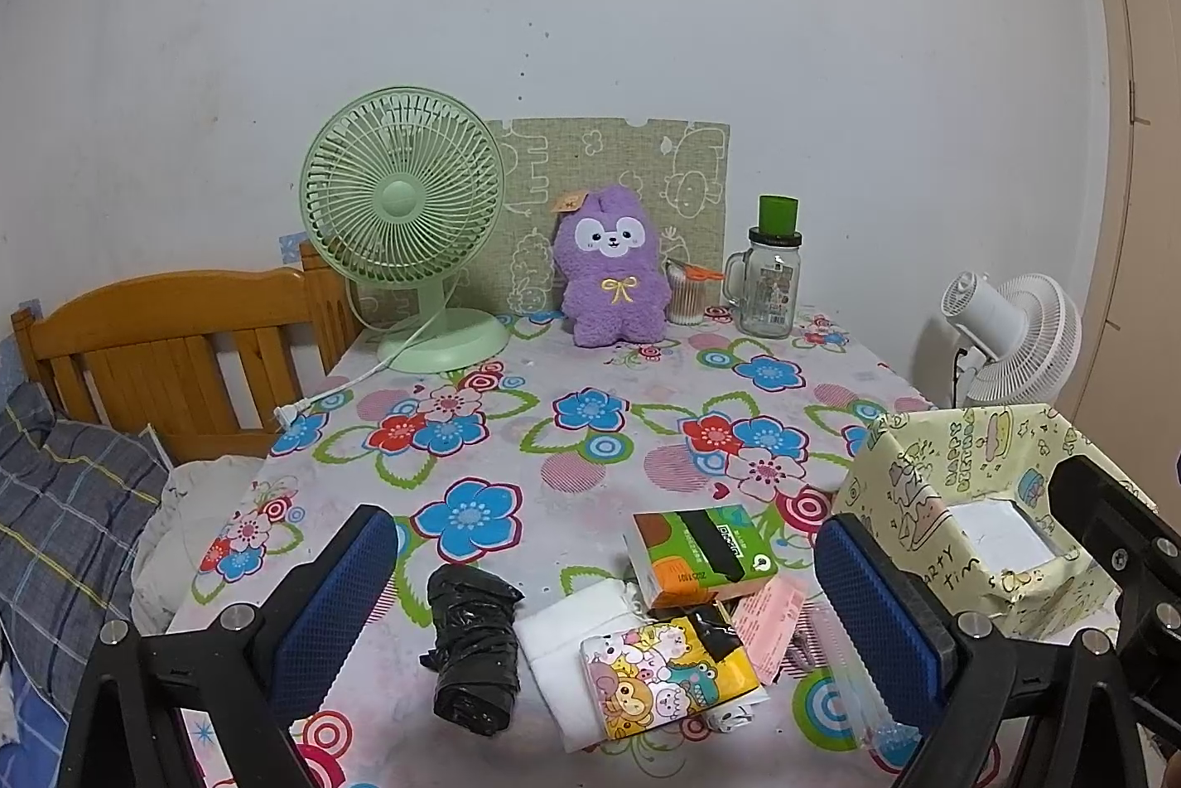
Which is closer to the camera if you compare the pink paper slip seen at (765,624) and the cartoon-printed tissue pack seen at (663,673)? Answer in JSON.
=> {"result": "cartoon-printed tissue pack"}
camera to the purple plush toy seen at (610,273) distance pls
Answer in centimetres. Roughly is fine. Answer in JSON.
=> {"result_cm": 62}
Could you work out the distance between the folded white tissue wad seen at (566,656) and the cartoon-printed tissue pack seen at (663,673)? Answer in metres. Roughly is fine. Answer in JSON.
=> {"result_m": 0.06}
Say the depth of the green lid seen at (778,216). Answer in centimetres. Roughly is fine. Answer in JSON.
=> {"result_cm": 60}
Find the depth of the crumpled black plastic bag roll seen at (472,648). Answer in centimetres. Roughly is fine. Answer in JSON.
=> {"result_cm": 23}
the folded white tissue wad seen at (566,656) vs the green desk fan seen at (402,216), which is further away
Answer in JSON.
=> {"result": "green desk fan"}
